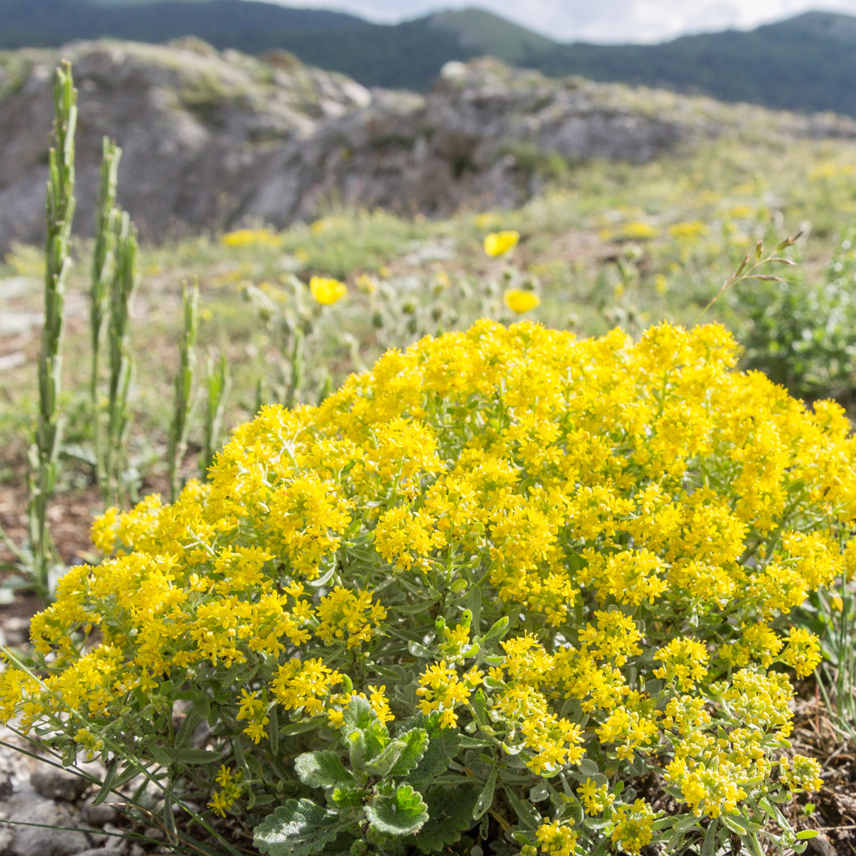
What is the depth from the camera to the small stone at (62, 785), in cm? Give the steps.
Edges: (30, 773), (82, 793)
Real size parallel to the image plane ≈ 2.4 cm
Apparent size = √((82 − 30)² + (793 − 773)²) = 56 px
Focal length ≈ 1160 px
Distance from the camera = focal length × real size / apparent size = 1160 × 2.4 / 56 = 49.7 cm
